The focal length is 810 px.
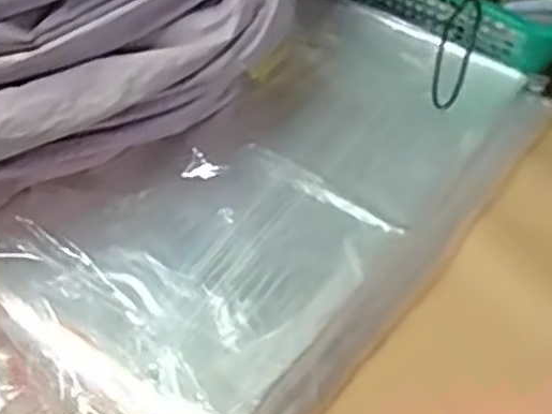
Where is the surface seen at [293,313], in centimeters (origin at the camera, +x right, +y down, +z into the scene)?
(1.0, 6.8, 53.0)

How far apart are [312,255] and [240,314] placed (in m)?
0.070

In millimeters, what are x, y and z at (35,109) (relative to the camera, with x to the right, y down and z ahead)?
(-150, -61, 491)

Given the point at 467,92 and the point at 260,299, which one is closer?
the point at 260,299

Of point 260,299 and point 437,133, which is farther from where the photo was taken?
point 437,133

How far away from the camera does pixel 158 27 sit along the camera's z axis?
0.559 m

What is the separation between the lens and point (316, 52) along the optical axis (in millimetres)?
705

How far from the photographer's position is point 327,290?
1.779 feet

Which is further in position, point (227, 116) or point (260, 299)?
point (227, 116)

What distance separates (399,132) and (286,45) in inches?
5.52

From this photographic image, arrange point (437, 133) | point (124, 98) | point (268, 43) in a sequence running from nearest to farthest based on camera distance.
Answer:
point (124, 98) < point (268, 43) < point (437, 133)

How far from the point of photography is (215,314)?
52.0cm

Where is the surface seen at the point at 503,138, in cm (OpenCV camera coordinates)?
(17.7, -5.5, 67.6)

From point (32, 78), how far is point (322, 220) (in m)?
0.225

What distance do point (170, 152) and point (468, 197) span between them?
224 millimetres

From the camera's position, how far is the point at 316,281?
54.6 cm

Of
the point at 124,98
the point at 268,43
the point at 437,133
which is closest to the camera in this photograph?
the point at 124,98

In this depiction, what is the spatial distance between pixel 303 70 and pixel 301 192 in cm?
15.1

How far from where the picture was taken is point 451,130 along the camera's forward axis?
2.193 ft

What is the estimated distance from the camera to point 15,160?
0.506m

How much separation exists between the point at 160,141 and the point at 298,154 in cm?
10.5

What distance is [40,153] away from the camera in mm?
516

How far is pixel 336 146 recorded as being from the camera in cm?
63.0
